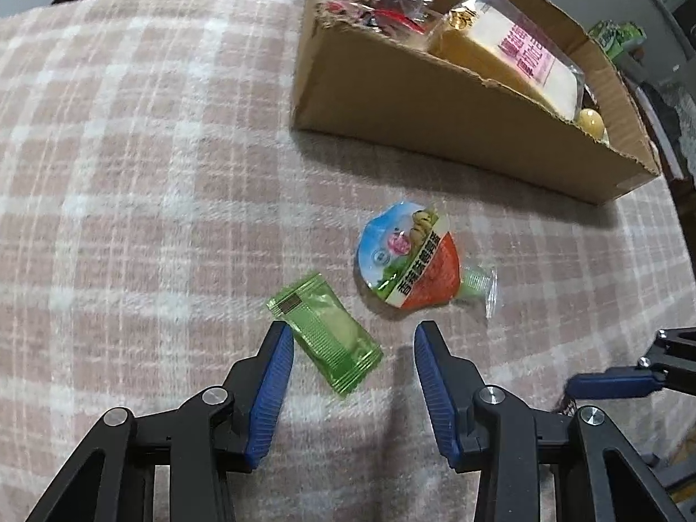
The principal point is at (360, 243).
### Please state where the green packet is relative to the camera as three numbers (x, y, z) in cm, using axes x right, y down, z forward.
-0.8, 3.9, 13.0

